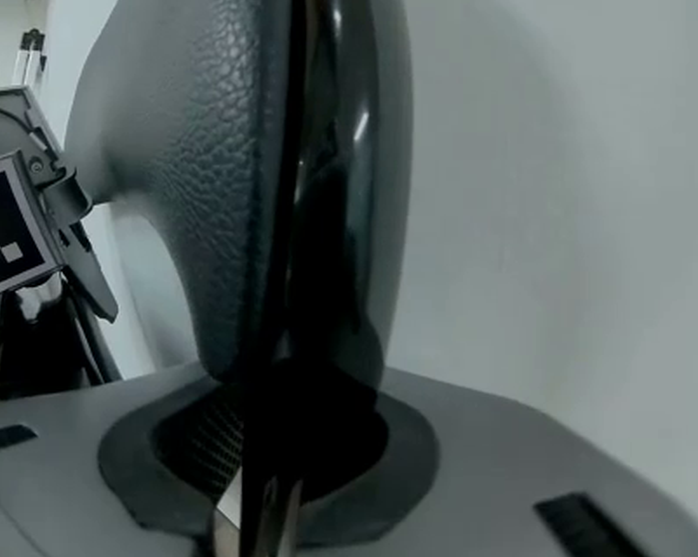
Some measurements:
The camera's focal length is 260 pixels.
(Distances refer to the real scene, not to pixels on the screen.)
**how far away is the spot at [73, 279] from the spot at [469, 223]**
24.0cm

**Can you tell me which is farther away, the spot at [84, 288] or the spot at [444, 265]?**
the spot at [84, 288]

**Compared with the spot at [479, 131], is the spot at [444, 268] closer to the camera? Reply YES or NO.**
NO

